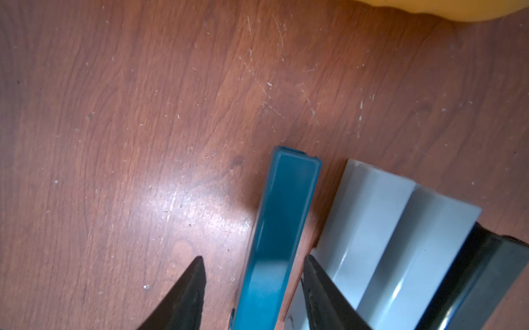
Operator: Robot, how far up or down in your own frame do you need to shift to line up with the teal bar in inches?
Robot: Up: 0.3 inches.
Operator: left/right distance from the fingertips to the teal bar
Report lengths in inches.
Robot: Right: 0.4 inches.
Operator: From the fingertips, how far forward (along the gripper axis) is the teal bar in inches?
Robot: 0.7 inches.
